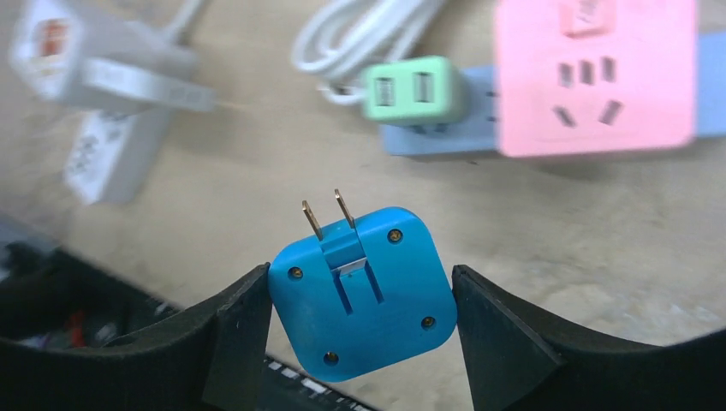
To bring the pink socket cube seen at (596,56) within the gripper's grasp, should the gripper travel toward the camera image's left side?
no
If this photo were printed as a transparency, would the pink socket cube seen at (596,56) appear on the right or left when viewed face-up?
right
